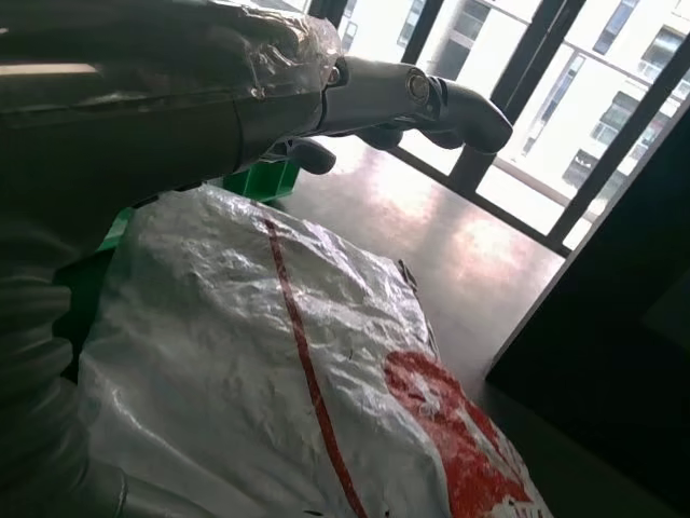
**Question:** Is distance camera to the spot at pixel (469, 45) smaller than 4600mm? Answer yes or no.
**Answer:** yes

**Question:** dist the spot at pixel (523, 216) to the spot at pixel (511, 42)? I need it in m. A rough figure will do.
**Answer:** Just about 0.98m.

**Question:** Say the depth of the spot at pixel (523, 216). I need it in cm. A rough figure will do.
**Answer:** Roughly 276cm from the viewpoint.

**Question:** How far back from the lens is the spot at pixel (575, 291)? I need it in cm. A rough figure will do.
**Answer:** About 27cm.

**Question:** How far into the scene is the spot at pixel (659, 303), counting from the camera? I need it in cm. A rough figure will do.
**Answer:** 24cm.

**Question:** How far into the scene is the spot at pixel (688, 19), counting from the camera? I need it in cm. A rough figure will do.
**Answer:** Roughly 205cm from the viewpoint.

